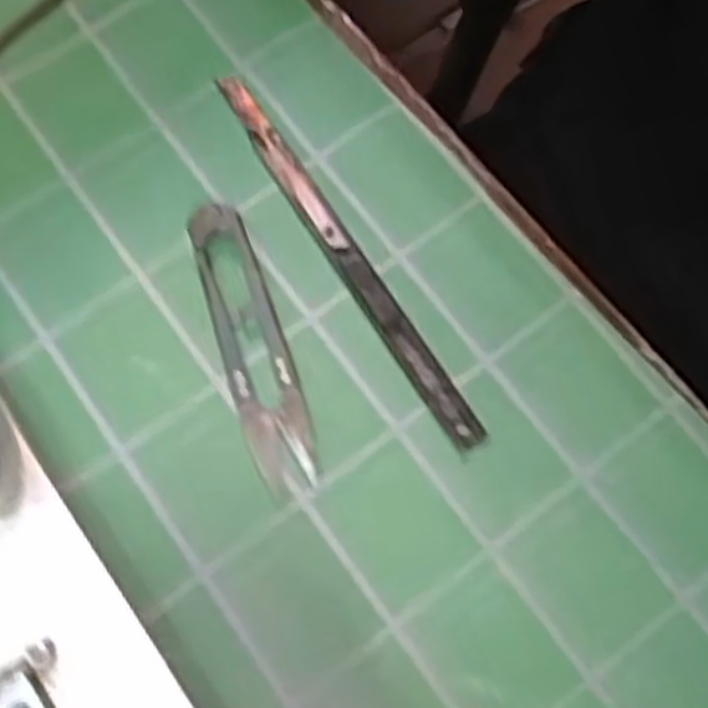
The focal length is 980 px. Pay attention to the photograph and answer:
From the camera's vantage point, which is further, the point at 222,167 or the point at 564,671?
the point at 222,167

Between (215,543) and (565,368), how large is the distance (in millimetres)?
129

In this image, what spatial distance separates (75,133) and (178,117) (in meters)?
0.038

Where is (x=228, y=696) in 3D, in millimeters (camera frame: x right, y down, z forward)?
(-38, 103, 308)

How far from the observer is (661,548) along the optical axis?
32.1cm

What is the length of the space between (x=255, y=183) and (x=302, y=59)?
5.3cm

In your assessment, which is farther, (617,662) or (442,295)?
(442,295)

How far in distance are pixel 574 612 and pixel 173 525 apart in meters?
0.129

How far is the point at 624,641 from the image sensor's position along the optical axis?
312mm

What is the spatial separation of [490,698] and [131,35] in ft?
0.870

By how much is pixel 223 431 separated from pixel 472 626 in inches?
3.96

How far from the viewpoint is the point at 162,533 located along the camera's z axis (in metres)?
0.319

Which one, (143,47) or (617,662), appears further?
(143,47)

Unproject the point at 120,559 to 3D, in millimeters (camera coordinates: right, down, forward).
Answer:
(-74, 64, 317)

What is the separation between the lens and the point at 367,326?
0.338 meters

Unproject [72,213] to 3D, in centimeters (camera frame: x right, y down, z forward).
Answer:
(-10.2, -5.1, 35.1)

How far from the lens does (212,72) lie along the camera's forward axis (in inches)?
14.27

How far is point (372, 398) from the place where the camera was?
33.2cm

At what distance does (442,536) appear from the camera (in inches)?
12.65

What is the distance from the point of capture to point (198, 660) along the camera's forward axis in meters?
0.310

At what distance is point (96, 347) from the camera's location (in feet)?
1.106
